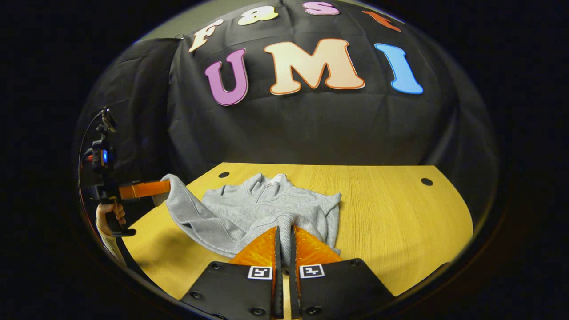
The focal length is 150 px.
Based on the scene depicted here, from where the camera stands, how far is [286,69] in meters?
0.45

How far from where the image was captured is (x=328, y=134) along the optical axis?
1.825ft

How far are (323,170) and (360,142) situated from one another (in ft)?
0.70

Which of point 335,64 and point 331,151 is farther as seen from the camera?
point 331,151

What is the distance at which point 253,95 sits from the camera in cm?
55.7

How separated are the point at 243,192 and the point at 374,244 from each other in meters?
0.45

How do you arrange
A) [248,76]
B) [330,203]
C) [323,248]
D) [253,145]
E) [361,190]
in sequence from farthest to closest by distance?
[253,145]
[248,76]
[361,190]
[330,203]
[323,248]

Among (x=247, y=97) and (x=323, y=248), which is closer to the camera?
(x=323, y=248)

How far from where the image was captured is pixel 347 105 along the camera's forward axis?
469 millimetres

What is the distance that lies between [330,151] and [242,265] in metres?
0.58

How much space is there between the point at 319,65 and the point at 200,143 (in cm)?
85.7

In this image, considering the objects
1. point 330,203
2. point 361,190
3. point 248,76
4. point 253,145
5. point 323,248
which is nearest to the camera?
point 323,248

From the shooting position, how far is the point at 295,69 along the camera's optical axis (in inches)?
17.57

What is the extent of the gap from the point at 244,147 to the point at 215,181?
24.4 centimetres

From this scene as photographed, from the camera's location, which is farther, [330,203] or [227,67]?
[227,67]

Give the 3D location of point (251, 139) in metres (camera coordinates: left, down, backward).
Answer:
(0.167, -0.135, -0.684)

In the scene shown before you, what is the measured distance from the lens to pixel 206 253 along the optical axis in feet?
0.82

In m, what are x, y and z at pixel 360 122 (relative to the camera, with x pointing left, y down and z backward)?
(-0.297, -0.184, -0.488)

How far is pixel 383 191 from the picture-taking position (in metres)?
0.39

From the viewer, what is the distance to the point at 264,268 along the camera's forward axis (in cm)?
6.8

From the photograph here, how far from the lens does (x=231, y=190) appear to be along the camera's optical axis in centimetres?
50.6

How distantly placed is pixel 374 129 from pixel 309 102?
11.51 inches

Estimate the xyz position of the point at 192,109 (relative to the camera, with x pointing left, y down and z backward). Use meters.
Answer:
(0.592, -0.393, -0.704)
